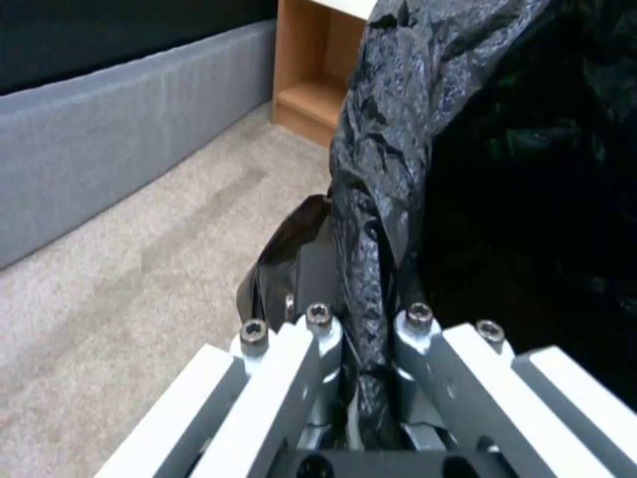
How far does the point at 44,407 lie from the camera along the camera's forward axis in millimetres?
395

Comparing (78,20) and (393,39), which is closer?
(393,39)

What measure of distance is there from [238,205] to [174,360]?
307 millimetres

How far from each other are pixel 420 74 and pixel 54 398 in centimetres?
51.0

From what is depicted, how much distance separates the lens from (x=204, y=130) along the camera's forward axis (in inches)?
31.71

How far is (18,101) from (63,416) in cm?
34.4

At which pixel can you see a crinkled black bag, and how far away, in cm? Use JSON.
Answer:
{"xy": [411, 133], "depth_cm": 10.7}

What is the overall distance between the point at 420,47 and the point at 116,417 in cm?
46.7

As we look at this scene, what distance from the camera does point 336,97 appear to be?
1.007 meters

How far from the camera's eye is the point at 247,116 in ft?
3.152

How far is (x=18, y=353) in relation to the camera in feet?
1.409

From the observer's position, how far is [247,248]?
0.631 m

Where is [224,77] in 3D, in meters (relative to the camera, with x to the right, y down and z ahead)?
(-0.236, -0.304, 0.821)

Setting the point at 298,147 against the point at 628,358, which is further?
the point at 298,147

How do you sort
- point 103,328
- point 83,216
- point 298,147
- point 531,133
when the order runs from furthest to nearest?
point 298,147 > point 83,216 > point 103,328 > point 531,133

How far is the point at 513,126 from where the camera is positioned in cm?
17.4

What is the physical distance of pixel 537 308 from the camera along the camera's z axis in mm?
217

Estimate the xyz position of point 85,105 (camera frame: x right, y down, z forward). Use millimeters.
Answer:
(-387, -164, 535)
